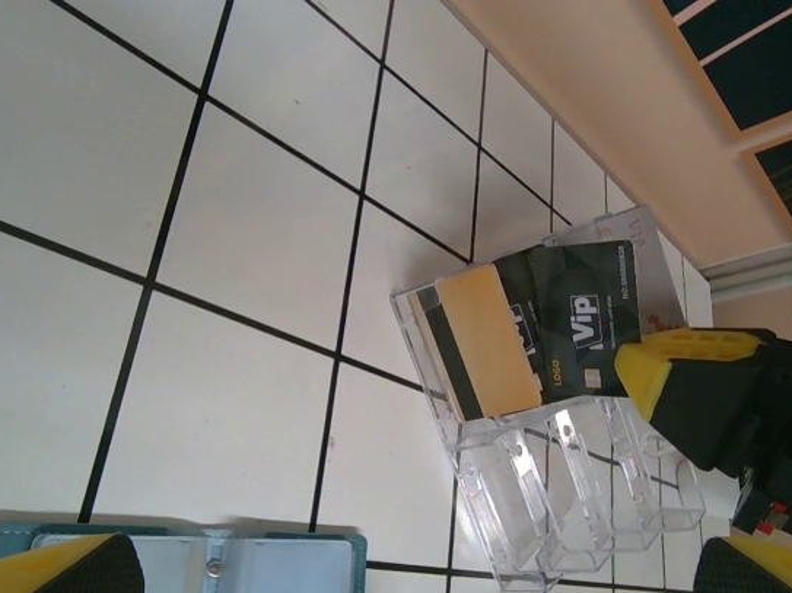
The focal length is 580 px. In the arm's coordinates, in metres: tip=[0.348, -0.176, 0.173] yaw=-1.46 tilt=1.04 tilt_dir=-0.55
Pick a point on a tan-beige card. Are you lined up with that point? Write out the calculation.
Tan-beige card: pixel (489, 350)
Where the gripper would land if it went straight down: (79, 539)
Offset right in the image ≈ 0.189 m
Offset up in the image ≈ 0.103 m
Image right, in the arm's axes = (cos(yaw), sin(yaw)) = (cos(-1.46), sin(-1.46)) = (0.111, -0.994)
Image up, in the arm's axes = (-sin(yaw), cos(yaw)) = (0.994, 0.111)
Move = offset right * image right + offset up * image up = 0.189 * (0.111, -0.994) + 0.103 * (0.994, 0.111) = (0.123, -0.176) m
Target = tip + move = (0.348, -0.176) + (0.123, -0.176) = (0.471, -0.352) m
Distance to move = sqrt(0.123^2 + (-0.176)^2) = 0.215 m
Lined up (within 0.02 m)? 0.215 >= 0.02, so no
